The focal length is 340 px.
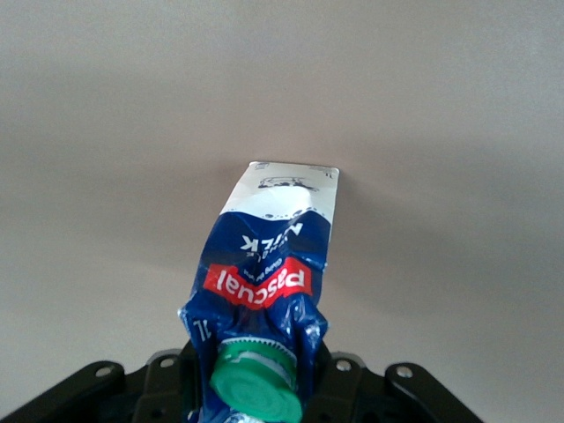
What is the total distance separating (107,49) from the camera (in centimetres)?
26.4

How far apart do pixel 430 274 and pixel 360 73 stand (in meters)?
0.187

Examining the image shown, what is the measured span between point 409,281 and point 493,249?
7.6 centimetres

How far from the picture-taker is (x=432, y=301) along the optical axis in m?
0.321

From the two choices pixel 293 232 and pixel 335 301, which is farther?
pixel 335 301

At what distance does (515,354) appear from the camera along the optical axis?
0.335 metres

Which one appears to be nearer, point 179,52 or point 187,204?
point 179,52

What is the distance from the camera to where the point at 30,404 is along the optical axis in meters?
0.097

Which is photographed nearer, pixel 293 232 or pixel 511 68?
pixel 293 232

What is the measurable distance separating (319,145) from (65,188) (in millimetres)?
240

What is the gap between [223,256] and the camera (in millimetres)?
145

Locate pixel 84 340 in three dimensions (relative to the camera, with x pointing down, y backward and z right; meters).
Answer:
(0.151, -0.398, -0.236)

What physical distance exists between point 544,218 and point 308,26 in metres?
0.243

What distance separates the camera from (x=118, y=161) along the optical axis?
0.301m

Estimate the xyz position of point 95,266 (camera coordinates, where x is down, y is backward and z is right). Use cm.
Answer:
(5.6, -35.1, -19.5)

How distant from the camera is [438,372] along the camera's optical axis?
35.5 centimetres

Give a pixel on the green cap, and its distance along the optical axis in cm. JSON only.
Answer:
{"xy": [256, 387], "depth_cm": 11.1}

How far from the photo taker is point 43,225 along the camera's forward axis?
1.110 ft
